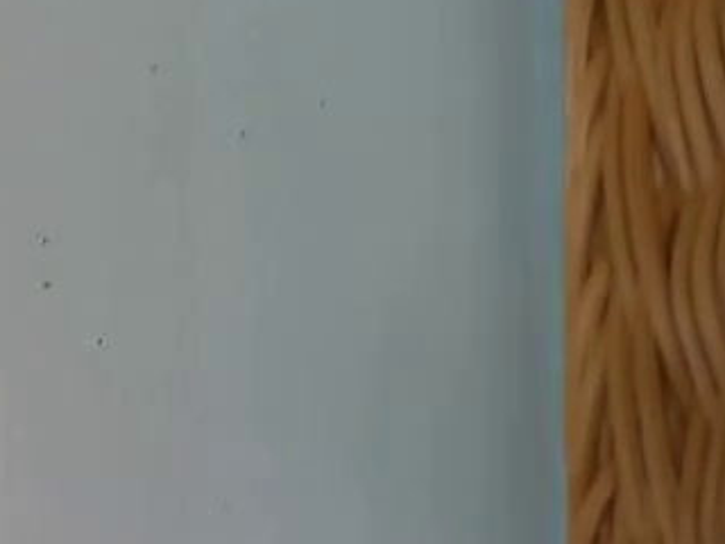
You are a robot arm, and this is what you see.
1. What's the range from the camera to pixel (118,146) in m?
0.254 metres.
2. What's the range from the camera to pixel (309,259) in m?
0.282 metres.
3. From the camera, how far is pixel (94,363) in m?
0.242 metres.
